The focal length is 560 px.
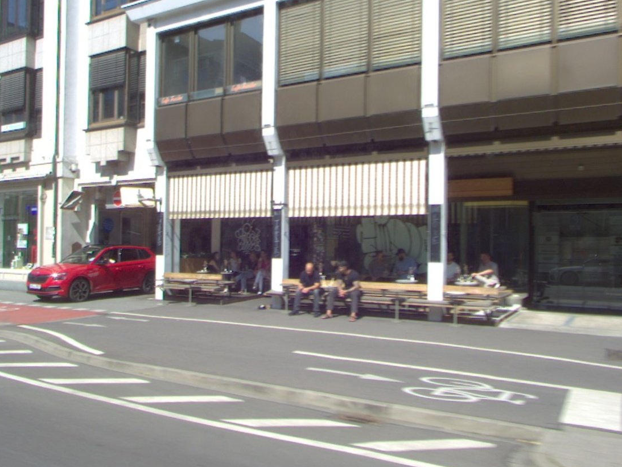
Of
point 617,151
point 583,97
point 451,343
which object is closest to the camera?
point 451,343

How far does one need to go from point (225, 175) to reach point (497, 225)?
7.19 meters

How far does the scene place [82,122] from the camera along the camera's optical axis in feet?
59.3

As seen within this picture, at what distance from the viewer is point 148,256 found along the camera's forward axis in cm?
1735

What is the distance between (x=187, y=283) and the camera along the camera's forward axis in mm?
15218

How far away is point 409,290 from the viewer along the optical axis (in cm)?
1330

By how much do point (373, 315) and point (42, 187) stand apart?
468 inches

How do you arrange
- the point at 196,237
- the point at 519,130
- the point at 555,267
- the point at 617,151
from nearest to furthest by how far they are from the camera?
the point at 519,130 → the point at 617,151 → the point at 555,267 → the point at 196,237

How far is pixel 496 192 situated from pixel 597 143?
11.3 feet

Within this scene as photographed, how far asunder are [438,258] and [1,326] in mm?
8870

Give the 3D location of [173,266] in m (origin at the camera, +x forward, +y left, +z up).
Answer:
(16.09, 4.01, -0.91)

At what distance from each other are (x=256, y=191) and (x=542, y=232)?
25.0ft

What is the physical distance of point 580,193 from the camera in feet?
43.4

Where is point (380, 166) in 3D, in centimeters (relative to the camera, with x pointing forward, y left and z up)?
(1287, -157, 148)

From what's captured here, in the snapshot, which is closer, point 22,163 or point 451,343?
point 451,343

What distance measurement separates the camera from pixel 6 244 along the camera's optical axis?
847 inches

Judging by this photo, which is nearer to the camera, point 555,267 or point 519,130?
point 519,130

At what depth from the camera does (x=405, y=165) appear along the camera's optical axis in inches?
496

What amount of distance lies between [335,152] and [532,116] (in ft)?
15.0

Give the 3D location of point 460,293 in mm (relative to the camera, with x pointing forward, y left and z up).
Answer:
(11647, -3058, -1177)

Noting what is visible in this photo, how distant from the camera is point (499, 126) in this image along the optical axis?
1143 centimetres

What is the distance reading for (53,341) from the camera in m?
8.72

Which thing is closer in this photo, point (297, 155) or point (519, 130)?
point (519, 130)
